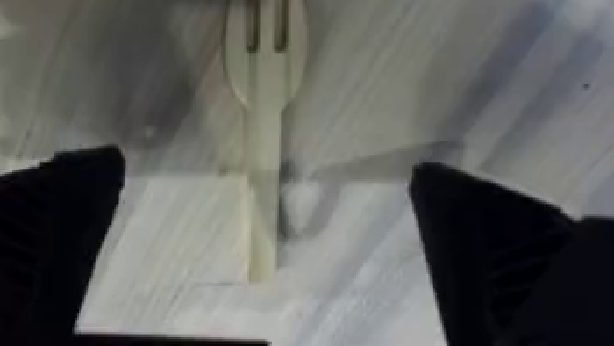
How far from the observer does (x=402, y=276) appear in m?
0.261

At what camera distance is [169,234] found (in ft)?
0.765

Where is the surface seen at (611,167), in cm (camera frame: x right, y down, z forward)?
(11.1, -0.2, 24.4)

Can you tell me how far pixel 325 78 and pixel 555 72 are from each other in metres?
0.077

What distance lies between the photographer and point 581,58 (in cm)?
21.6

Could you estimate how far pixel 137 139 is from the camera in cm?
20.9

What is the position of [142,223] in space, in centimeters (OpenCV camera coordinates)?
(-5.9, 1.8, 22.9)

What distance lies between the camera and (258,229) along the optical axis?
0.773 feet

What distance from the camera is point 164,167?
21.7 centimetres

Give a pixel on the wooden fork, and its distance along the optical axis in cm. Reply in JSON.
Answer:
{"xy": [265, 118], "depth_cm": 20.9}

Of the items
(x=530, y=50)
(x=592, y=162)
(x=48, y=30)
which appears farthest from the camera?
(x=592, y=162)

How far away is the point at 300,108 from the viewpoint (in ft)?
0.694

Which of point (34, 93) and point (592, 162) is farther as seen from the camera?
point (592, 162)

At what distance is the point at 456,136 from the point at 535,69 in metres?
0.034

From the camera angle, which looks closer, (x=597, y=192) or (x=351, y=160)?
(x=351, y=160)

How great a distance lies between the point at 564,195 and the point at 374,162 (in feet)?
0.249

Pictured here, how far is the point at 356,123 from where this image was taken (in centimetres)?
21.8

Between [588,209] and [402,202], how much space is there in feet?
0.240
